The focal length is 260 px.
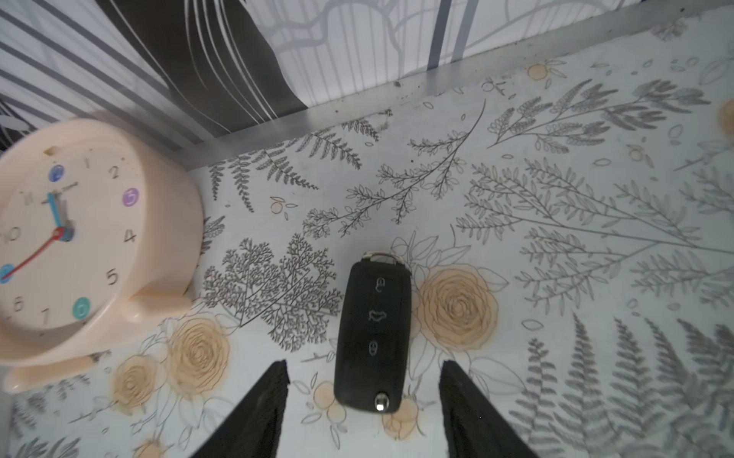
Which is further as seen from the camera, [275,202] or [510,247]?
[275,202]

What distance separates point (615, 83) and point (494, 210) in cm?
9.9

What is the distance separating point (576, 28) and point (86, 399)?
0.373 m

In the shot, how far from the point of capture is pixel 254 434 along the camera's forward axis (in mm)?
68

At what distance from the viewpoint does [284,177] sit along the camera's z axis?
16.4 centimetres

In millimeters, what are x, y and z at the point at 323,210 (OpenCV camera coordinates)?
(-24, -11, 156)

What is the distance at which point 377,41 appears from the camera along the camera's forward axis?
0.528 feet

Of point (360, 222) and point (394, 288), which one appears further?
point (360, 222)

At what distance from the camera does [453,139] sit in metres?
0.153

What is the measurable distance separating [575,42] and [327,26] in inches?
6.07

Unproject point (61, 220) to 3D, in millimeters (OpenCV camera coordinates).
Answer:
(-171, -5, 145)

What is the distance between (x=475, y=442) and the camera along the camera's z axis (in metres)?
0.068

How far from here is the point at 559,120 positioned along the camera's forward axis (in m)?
0.147

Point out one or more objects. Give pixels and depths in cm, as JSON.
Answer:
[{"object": "peach clock", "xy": [80, 237], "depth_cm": 14.2}, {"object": "black flip car key", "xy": [374, 336], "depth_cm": 12.0}]

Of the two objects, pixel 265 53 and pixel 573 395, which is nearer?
pixel 573 395

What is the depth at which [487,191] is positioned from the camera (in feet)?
0.472

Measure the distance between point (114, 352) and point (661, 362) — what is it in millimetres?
290

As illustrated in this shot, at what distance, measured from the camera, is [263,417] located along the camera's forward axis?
7.4cm
